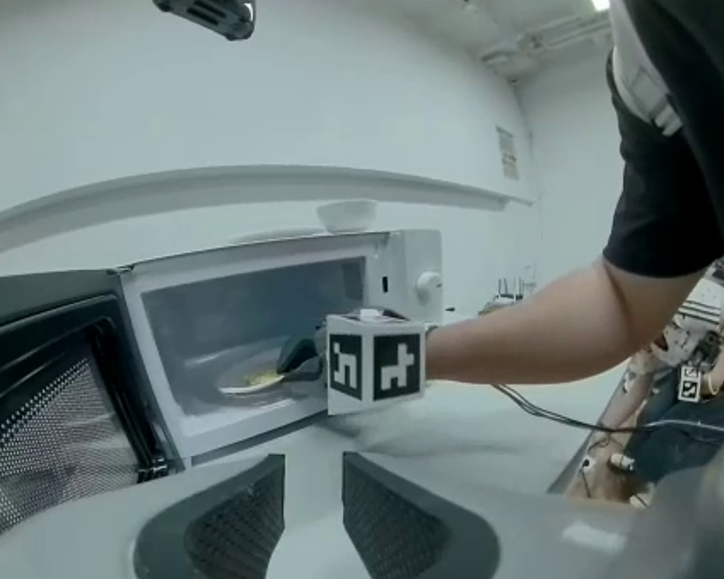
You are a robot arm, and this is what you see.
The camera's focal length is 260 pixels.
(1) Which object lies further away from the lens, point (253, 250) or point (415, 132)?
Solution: Point (415, 132).
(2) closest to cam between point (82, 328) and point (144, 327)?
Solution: Point (82, 328).
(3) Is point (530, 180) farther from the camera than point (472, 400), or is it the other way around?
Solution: Point (530, 180).
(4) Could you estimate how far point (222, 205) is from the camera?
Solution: About 120.4 centimetres.
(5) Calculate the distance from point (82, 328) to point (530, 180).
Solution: About 396.6 centimetres.
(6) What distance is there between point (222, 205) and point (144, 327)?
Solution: About 121.0 centimetres.
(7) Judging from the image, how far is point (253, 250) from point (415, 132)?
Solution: About 196.1 centimetres.
